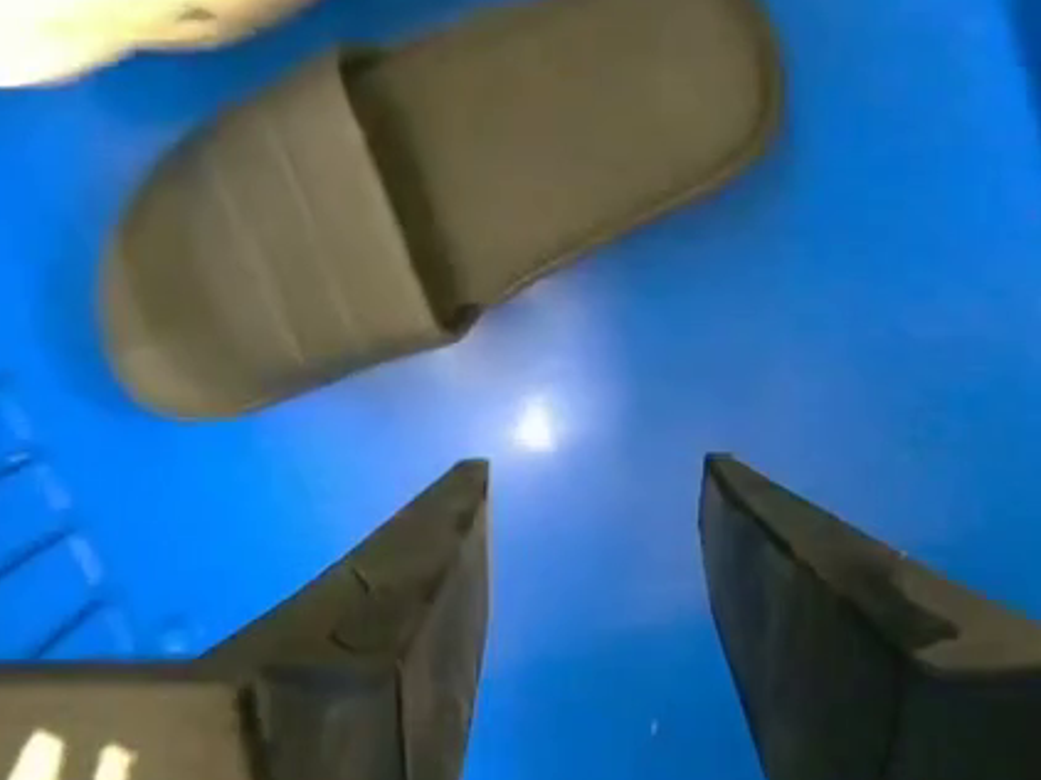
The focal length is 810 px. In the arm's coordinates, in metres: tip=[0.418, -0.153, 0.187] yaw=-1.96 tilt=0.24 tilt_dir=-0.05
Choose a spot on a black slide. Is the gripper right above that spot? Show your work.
Black slide: pixel (442, 183)
Where the gripper would land: (601, 335)
Error right in the picture: about -0.050 m
Error up in the picture: about 0.052 m
Picture right, in the arm's axes = (cos(yaw), sin(yaw)) = (cos(-1.96), sin(-1.96)) = (-0.379, -0.925)
Picture up, in the arm's axes = (-sin(yaw), cos(yaw)) = (0.925, -0.379)
Move = error right * picture right + error up * picture up = -0.050 * (-0.379, -0.925) + 0.052 * (0.925, -0.379) = (0.067, 0.027) m
Target = tip + move = (0.418, -0.153) + (0.067, 0.027) = (0.485, -0.126) m
Length of the move = sqrt(0.067^2 + 0.027^2) = 0.072 m
Lined up (within 0.02 m)? 0.072 >= 0.02, so no
